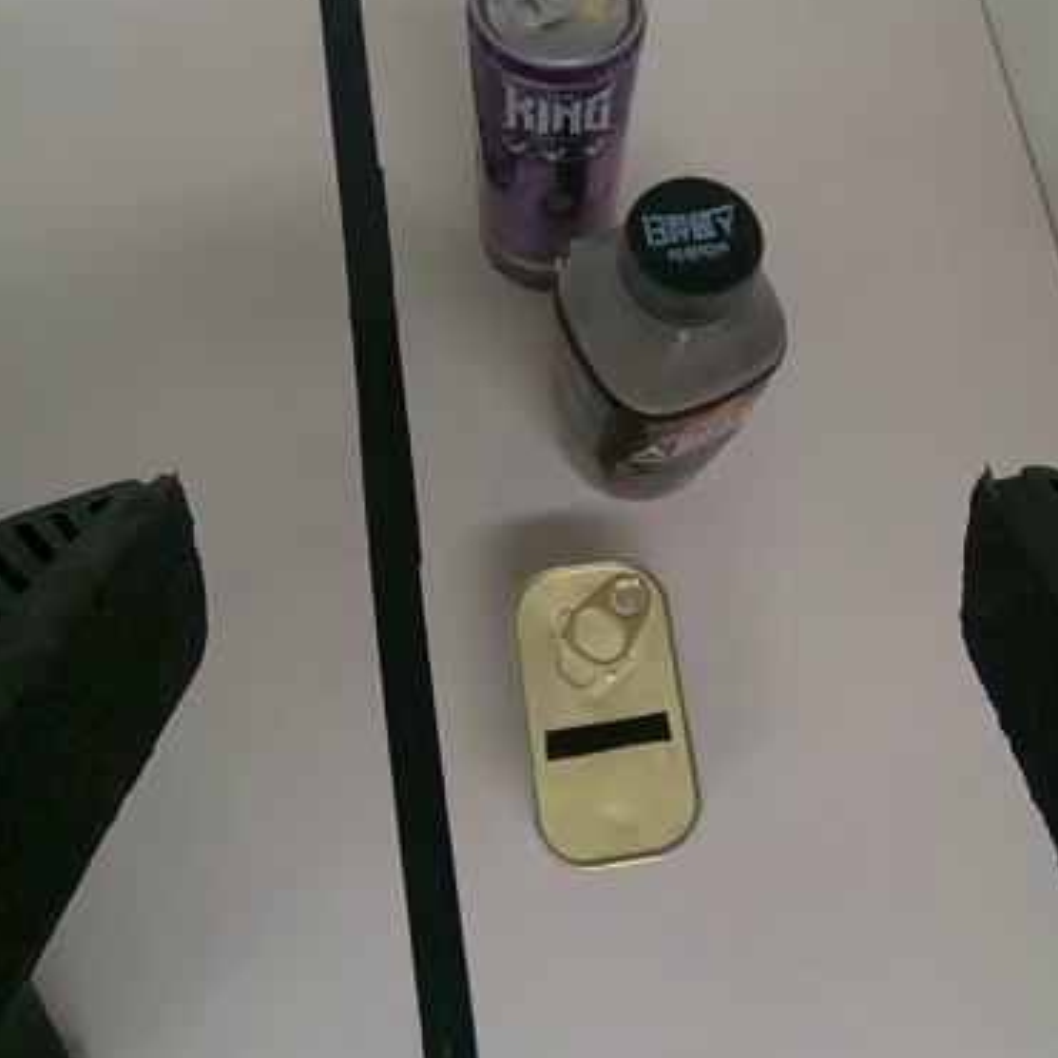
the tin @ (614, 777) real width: 5.4 centimeters
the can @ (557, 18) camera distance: 34.8 centimeters
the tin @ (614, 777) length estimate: 10.0 centimeters
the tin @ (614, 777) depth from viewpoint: 37.6 centimeters
